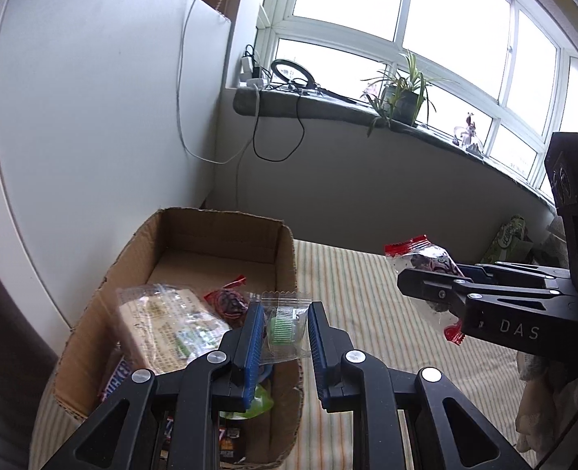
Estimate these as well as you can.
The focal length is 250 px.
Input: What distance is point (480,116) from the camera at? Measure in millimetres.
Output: Approximately 1217 mm.
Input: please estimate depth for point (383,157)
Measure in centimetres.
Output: That's 67.8 cm.
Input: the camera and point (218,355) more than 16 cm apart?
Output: no
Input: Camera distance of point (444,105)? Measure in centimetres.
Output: About 122.0 cm from the camera.
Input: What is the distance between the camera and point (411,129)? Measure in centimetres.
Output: Approximately 63.1 cm.
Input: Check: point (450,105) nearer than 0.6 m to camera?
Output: no
